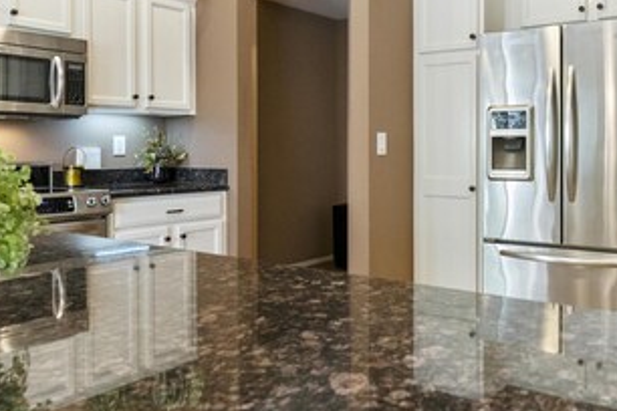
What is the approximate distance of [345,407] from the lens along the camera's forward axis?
0.49 m

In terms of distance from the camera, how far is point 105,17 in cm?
393

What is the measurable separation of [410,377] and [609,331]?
26 centimetres

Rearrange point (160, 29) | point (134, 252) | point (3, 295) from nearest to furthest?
point (3, 295), point (134, 252), point (160, 29)

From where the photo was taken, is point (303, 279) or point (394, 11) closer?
point (303, 279)

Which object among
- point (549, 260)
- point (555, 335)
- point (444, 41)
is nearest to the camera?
point (555, 335)

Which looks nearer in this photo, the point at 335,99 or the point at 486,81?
the point at 486,81

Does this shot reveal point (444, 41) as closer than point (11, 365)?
No

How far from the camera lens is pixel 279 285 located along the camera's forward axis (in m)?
0.99

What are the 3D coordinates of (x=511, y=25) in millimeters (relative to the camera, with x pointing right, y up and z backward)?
(1245, 1110, -3561)

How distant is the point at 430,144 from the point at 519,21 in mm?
924

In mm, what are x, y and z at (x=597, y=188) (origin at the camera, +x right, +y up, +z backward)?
(1440, 83, -2837)

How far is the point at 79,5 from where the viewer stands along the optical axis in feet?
12.5

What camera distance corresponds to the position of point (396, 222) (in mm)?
3698

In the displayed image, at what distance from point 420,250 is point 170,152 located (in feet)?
6.19

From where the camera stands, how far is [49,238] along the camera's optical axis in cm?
158

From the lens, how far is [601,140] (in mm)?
2810

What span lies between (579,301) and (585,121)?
91cm

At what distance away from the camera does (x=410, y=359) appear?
602 millimetres

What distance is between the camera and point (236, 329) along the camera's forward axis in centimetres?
75

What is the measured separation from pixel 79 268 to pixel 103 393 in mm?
650

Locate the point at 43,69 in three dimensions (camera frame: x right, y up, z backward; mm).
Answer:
(-1402, 749, -3648)

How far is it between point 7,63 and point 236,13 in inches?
54.1
